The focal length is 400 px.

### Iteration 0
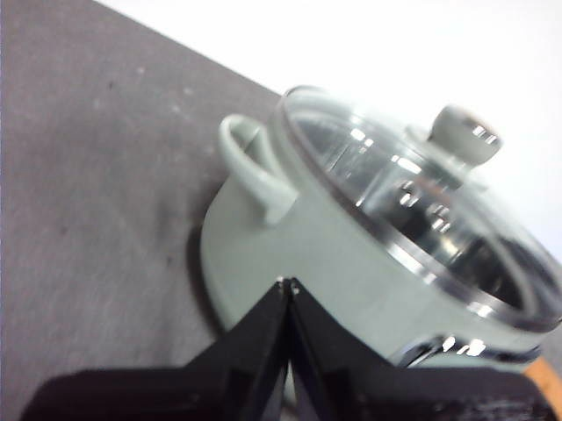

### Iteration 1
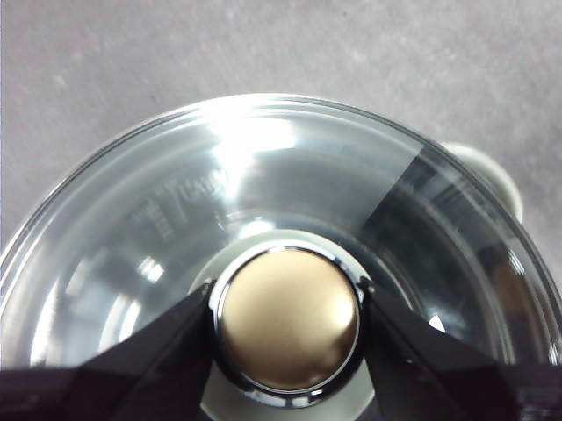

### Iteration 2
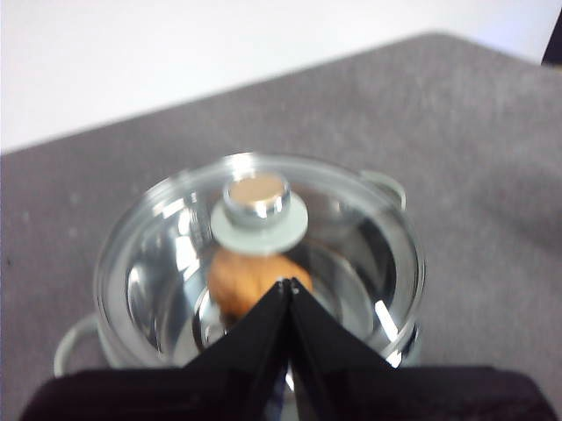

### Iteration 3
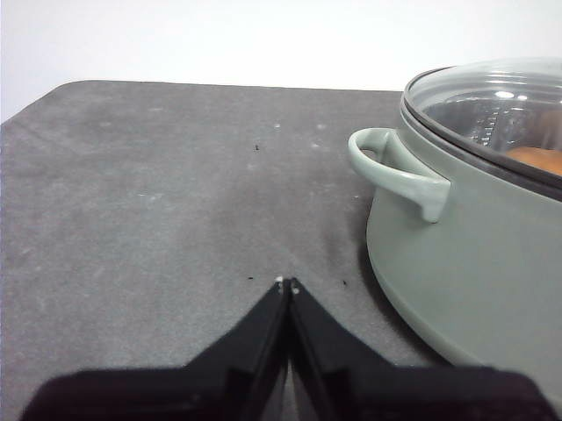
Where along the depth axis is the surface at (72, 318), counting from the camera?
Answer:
Around 26.6 centimeters.
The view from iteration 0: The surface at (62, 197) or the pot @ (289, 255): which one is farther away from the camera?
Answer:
The surface at (62, 197) is further away.
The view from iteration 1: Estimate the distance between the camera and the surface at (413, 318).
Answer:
That's 10.0 centimeters.
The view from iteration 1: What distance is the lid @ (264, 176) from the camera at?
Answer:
Somewhere near 19.7 centimeters.
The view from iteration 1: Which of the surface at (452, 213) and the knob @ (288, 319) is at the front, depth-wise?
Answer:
The knob @ (288, 319) is nearer.
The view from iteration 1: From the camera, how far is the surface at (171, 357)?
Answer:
Somewhere near 8.7 centimeters.
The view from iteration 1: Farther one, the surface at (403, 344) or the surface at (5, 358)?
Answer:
The surface at (5, 358) is further away.
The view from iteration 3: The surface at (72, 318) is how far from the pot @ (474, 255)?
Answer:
About 25.0 centimeters.
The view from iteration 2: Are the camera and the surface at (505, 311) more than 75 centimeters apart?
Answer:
no
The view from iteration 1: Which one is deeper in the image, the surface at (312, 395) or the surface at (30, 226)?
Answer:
The surface at (30, 226), by depth.
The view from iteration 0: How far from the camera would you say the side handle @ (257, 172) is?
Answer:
Somewhere near 20.9 centimeters.
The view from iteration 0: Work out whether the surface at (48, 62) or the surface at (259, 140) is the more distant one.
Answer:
Looks like the surface at (48, 62).
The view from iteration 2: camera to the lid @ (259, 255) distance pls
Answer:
27.1 centimeters, roughly.
